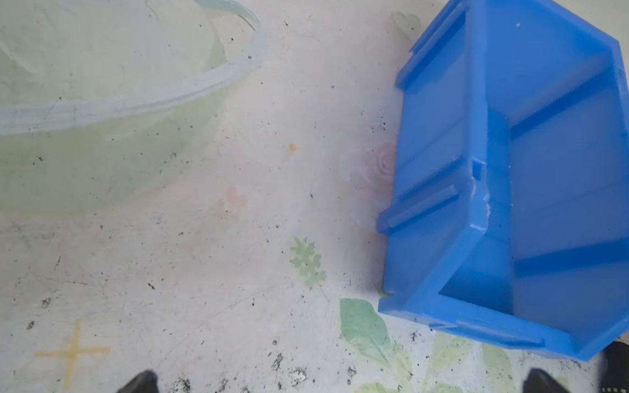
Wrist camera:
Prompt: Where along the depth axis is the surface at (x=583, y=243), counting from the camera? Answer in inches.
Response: 9.9 inches

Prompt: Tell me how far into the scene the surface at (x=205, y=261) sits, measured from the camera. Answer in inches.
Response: 9.4 inches

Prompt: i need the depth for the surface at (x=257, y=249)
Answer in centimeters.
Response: 25.0 centimeters

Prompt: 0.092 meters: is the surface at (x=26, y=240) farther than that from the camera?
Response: Yes

